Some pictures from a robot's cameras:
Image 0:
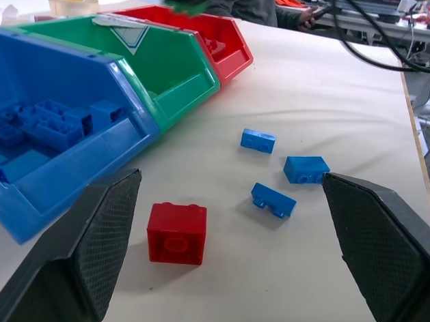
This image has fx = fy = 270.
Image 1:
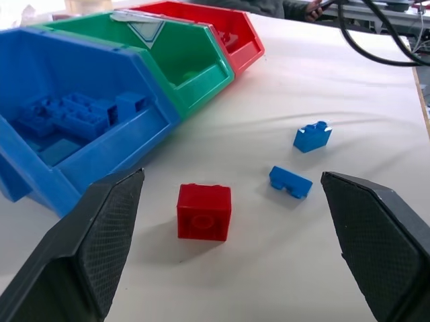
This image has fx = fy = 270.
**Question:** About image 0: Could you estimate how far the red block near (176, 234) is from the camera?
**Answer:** Somewhere near 5.6 in.

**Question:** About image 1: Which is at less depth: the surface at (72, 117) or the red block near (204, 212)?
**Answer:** The red block near (204, 212) is nearer the lens.

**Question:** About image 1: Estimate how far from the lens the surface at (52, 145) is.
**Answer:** The surface at (52, 145) sits about 8.4 in away.

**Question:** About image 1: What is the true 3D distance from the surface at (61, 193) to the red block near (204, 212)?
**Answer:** Approximately 3.1 in.

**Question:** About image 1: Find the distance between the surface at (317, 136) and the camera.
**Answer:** Roughly 9.6 in from the viewpoint.

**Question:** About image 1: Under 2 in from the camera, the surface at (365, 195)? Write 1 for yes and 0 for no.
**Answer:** 0

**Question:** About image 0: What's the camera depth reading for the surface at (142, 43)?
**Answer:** 12.6 in.

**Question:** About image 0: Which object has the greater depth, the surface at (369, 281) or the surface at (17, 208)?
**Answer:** The surface at (17, 208) is further away.

